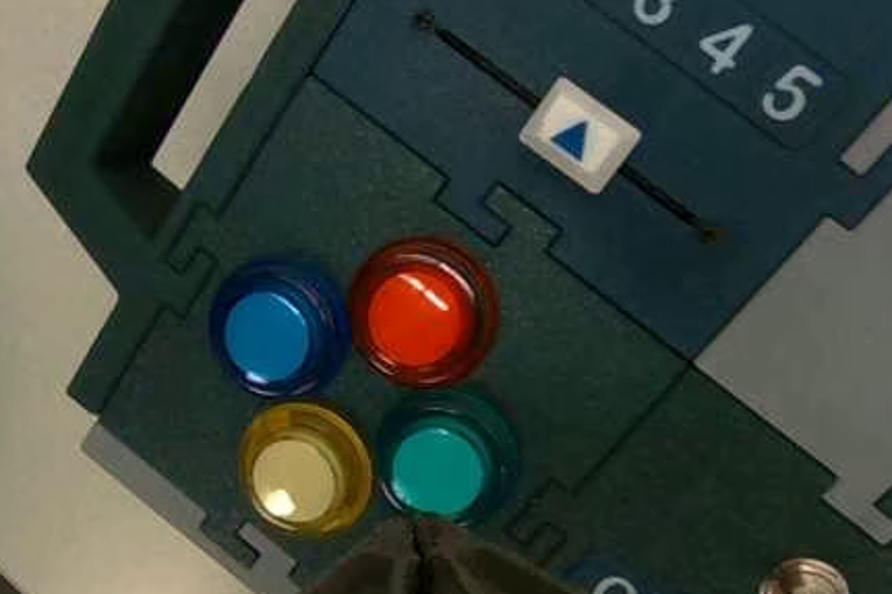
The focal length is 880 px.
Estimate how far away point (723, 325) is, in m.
0.176
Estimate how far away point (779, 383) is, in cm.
17.6
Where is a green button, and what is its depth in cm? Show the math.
Pixel: (437, 456)
Edges: (399, 449), (484, 492)
Size in pixels = sqrt((484 - 399)**2 + (492 - 449)**2) = 95 px
True size ~ 2.0 cm
Depth = focal length * true size / size in pixels = 880 * 2.0 / 95 = 18.5 cm
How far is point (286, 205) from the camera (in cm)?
19.4
